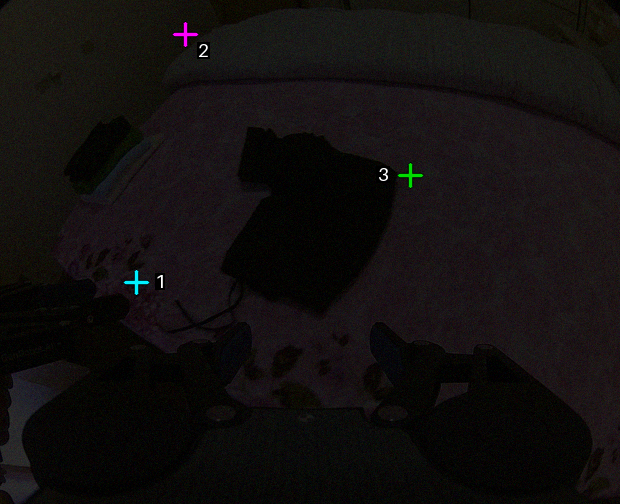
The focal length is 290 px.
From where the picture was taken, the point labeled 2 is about 167.8 centimetres away.
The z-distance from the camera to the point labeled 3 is 59.4 centimetres.
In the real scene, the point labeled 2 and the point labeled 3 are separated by 235.6 centimetres, point to point.
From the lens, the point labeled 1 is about 61.5 centimetres away.
